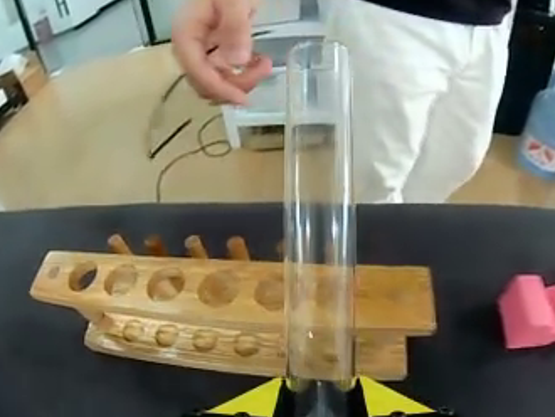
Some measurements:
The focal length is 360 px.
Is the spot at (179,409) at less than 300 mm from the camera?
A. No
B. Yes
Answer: B
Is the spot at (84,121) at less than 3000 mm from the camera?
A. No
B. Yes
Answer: B
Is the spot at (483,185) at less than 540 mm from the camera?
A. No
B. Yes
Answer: A
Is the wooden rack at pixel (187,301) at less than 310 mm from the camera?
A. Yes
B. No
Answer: A
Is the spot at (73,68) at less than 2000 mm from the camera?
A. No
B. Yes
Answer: A
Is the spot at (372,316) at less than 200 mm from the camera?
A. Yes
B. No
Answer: A
